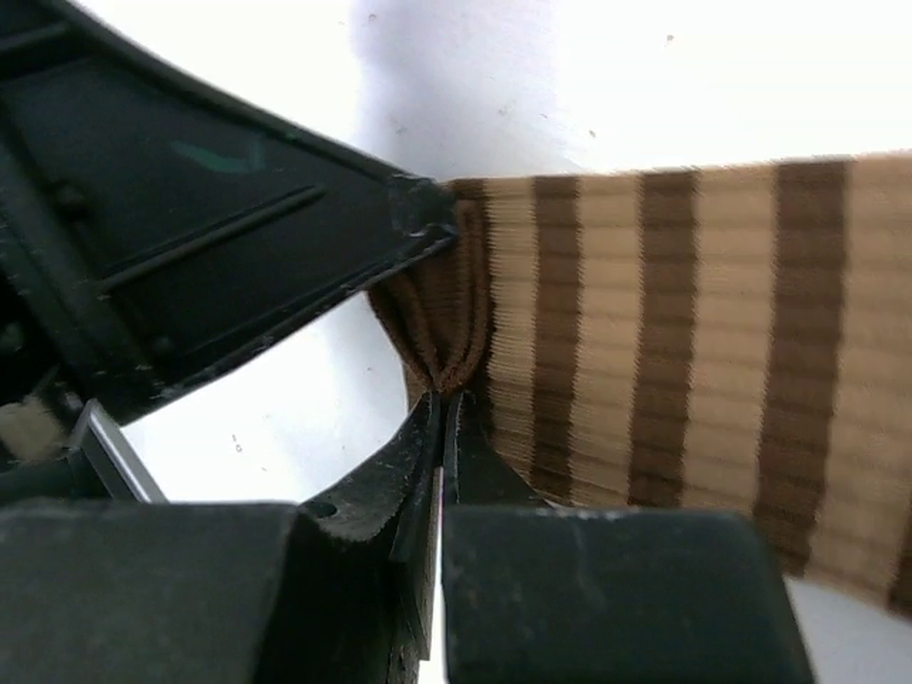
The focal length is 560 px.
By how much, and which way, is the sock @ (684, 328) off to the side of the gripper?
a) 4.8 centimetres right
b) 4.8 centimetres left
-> a)
